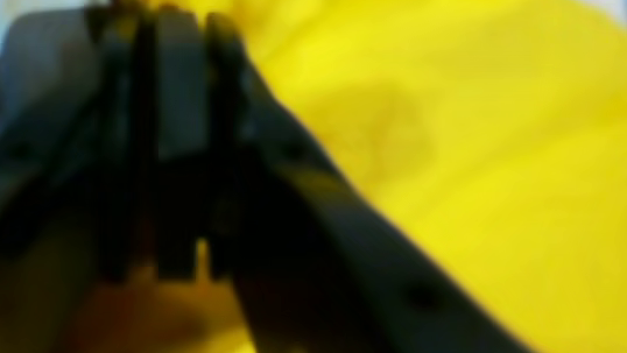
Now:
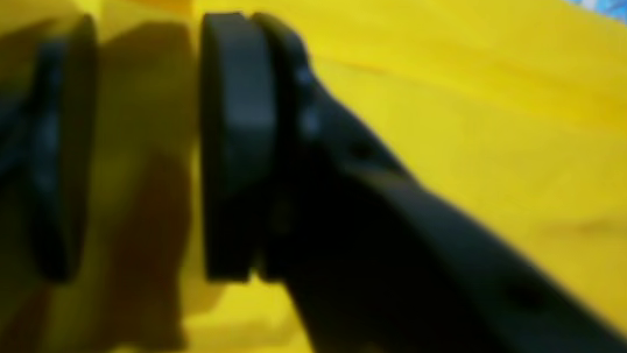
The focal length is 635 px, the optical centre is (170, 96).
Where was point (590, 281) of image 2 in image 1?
out of view
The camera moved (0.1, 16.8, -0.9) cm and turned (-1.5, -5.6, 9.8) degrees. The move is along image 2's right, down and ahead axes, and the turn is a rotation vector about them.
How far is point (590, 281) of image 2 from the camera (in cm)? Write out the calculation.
In image 1: out of view, so can't triangulate
Depth by eye ≈ 17.2 cm
